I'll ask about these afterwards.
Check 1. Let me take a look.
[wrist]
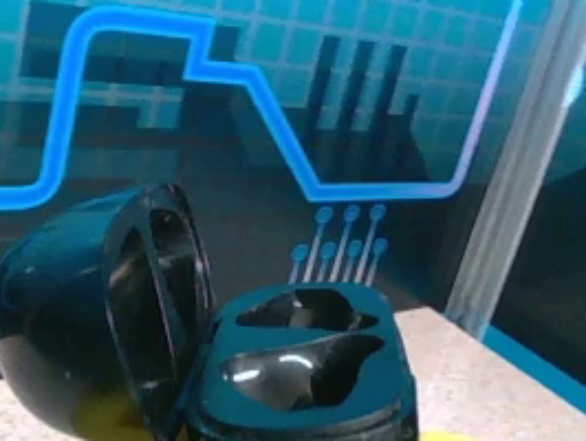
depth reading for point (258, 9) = 67cm
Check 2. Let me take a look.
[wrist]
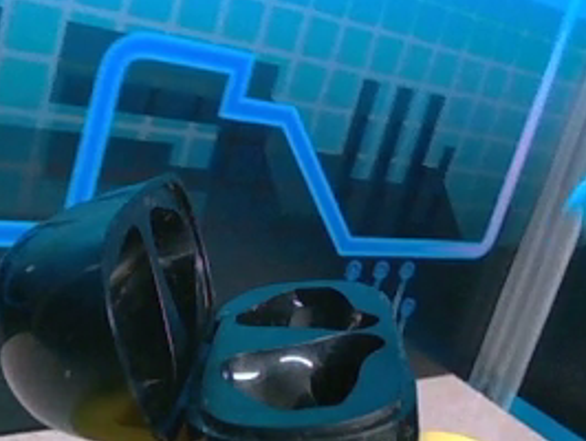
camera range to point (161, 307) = 9cm
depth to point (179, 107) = 60cm
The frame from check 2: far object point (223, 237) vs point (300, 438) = point (223, 237)
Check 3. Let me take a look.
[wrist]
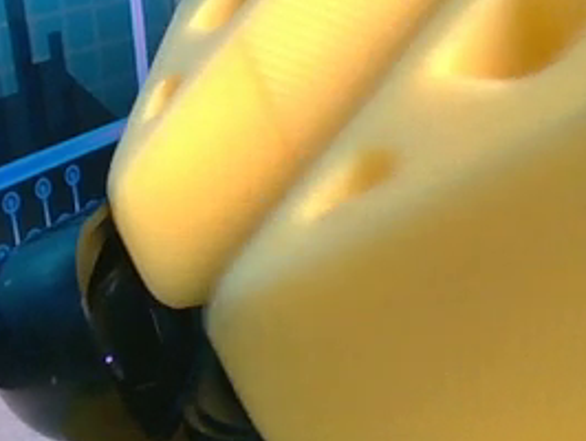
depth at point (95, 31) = 76cm
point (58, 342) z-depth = 7cm
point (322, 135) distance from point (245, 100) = 1cm
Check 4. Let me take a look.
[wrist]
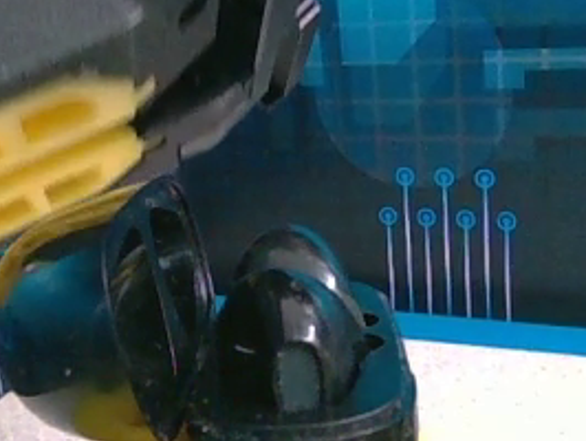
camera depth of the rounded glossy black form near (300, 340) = 7cm
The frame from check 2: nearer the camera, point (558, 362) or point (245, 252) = point (245, 252)
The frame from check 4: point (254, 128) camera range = 83cm
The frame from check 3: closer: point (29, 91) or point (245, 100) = point (245, 100)
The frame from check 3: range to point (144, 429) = 8cm
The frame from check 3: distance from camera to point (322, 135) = 9cm
